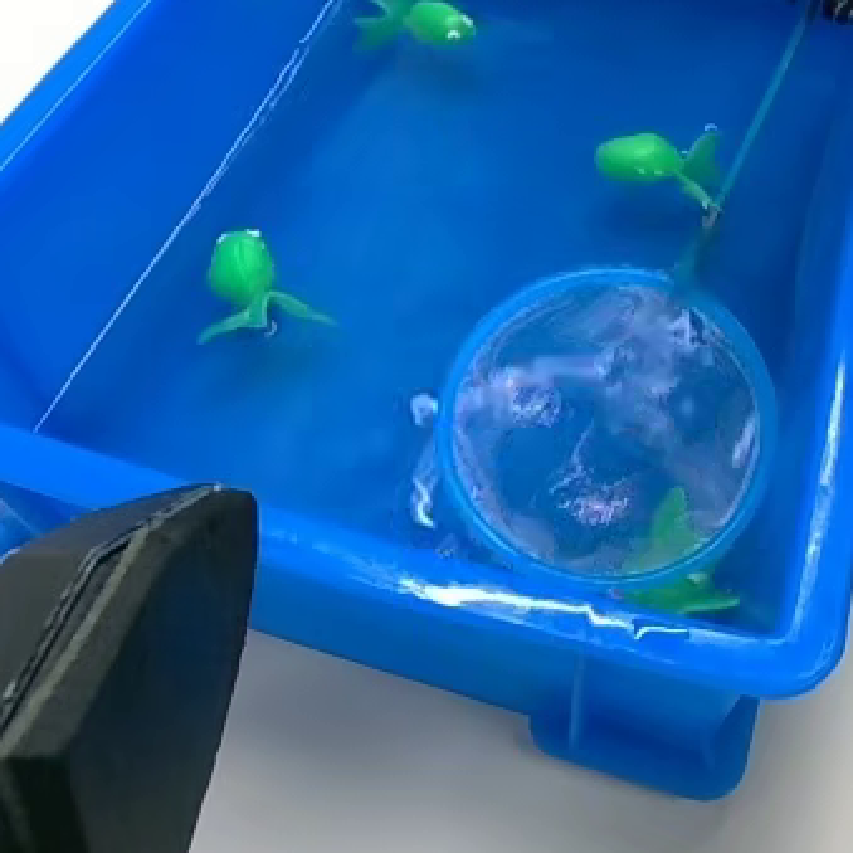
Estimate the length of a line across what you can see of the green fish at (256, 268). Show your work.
Actual span ≈ 2.5 cm
Edge pixels: (250, 231), (266, 328)
Span in pixels = √((266 - 250)² + (328 - 231)²) = 98 px
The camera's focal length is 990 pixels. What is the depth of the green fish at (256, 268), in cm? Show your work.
Distance = focal length × actual span / span in pixels = 990 × 2.5 / 98 = 25.3 cm
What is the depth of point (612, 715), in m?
0.203
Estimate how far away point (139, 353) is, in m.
0.251
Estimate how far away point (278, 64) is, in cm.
29.4
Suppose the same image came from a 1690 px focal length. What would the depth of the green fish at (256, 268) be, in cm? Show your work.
Distance = focal length × actual span / span in pixels = 1690 × 2.5 / 98 = 43.1 cm
